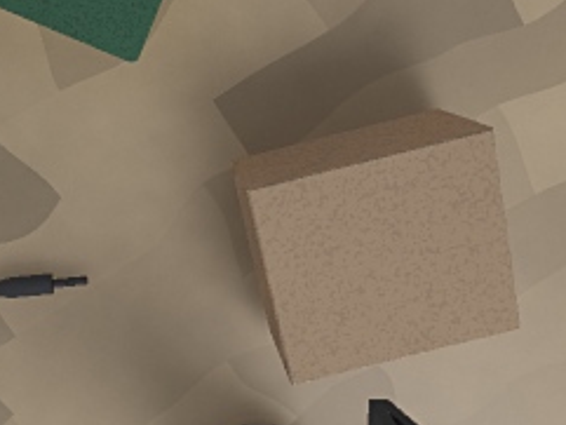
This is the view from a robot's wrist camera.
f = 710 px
Where along the depth axis is the surface at (17, 381), counting from the camera in centimetres? A rough figure will do. Just the number. 29
I'd like the distance from the camera to the plug at (31, 285). (in centimetres) A rough figure will do. Just the number. 27
I want to know how far the box at (379, 243) is from the camera. (in centimetres) A rough figure will do. Just the number. 25
Report the point-to-point distance between the box at (379, 243) and the surface at (31, 346). (in centimetres) A rough figure will do. Just the number. 15
How far from the camera would you say the surface at (1, 306) is in centimetres? A rough figure will do. Just the number. 27
Say the depth of the surface at (285, 353). (in centimetres) A rough figure will do. Just the number. 25
i need the depth for the surface at (31, 346)
(in centimetres) A rough figure will do. Just the number. 28
